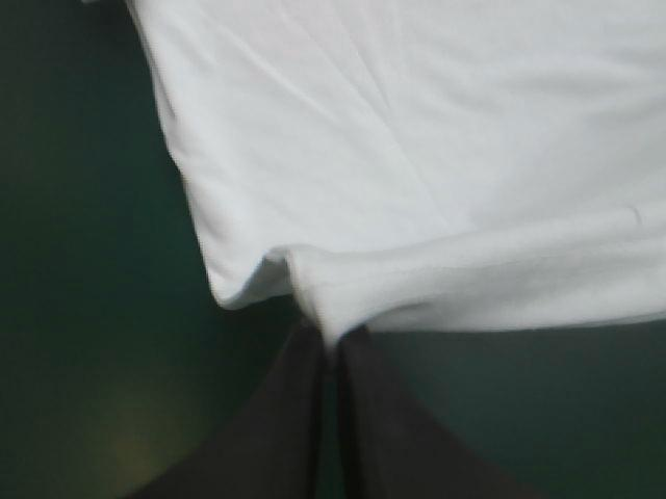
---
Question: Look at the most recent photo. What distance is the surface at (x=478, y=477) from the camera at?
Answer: about 0.062 m

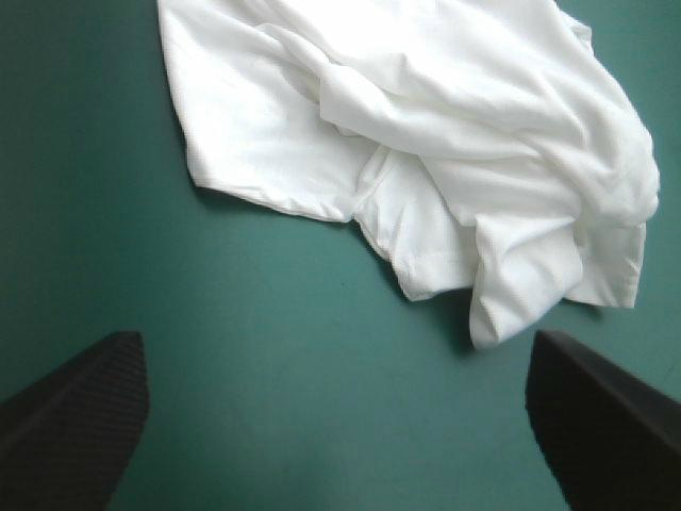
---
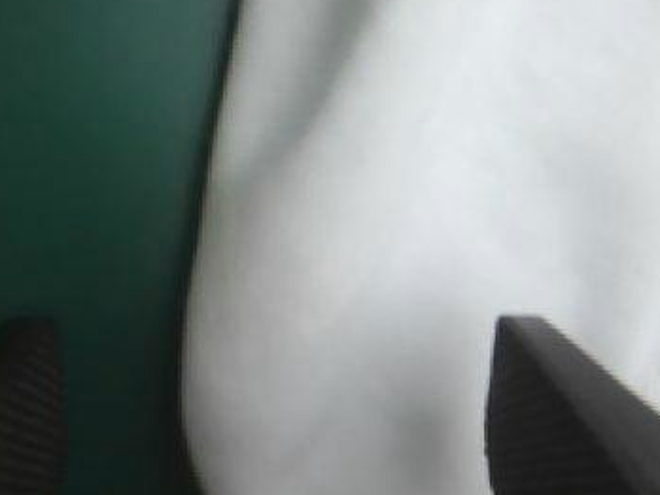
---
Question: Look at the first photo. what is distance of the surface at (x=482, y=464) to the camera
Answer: about 0.066 m

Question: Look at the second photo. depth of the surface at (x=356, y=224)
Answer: about 0.322 m

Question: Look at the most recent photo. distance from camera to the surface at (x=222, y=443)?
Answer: about 0.129 m

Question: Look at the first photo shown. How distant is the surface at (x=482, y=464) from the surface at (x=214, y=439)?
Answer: about 0.036 m

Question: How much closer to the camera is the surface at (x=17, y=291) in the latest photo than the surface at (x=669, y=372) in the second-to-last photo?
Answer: 0.198 m

